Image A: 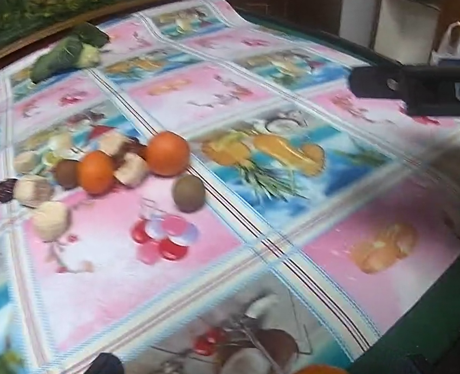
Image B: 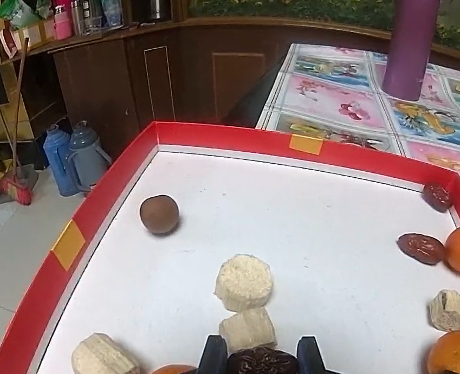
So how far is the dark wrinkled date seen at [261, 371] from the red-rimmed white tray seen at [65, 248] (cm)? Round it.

13 centimeters

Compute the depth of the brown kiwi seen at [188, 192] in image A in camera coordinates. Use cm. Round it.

21 centimeters

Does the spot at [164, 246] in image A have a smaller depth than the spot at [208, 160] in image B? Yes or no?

yes

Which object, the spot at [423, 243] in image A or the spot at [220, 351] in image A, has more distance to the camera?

the spot at [423, 243] in image A

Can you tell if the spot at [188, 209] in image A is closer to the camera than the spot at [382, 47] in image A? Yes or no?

yes

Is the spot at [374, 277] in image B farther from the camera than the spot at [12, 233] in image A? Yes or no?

no

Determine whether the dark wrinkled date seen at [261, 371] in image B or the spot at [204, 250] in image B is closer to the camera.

the dark wrinkled date seen at [261, 371] in image B

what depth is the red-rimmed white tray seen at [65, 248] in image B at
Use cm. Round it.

17 centimeters

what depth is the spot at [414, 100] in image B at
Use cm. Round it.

45 centimeters

